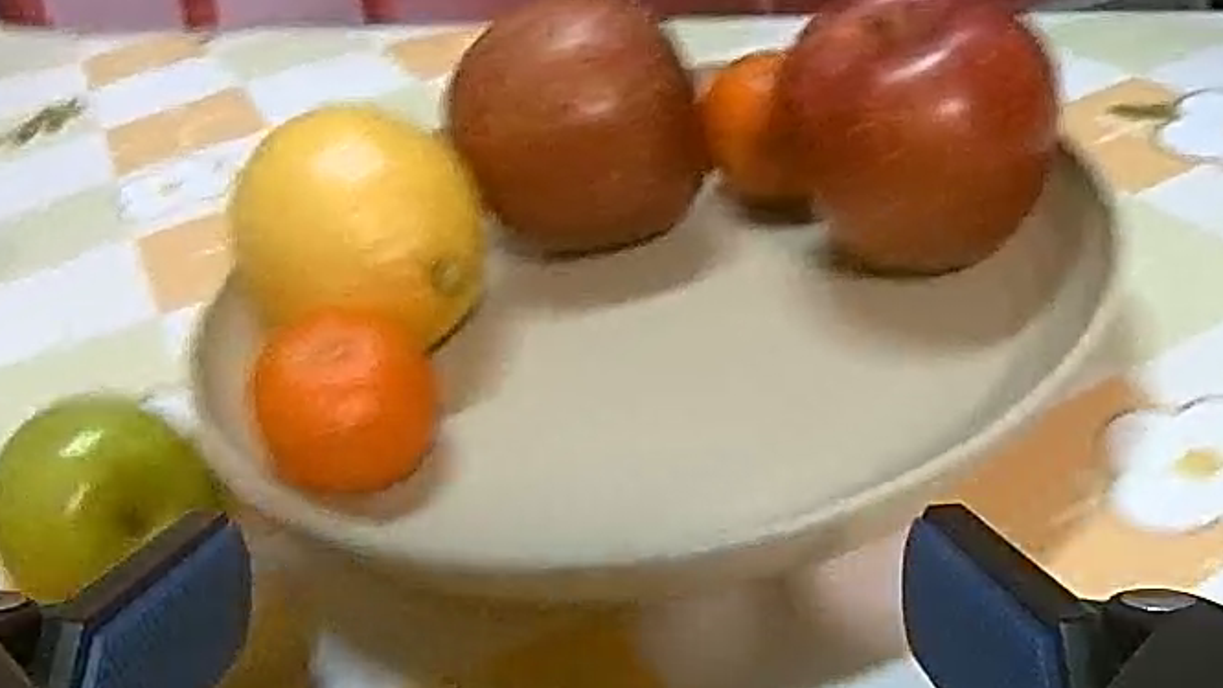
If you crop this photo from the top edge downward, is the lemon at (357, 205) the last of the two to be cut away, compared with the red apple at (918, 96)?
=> yes
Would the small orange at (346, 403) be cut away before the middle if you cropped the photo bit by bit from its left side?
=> yes
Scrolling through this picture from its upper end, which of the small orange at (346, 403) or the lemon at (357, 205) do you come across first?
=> the lemon
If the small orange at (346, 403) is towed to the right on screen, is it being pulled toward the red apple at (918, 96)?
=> yes
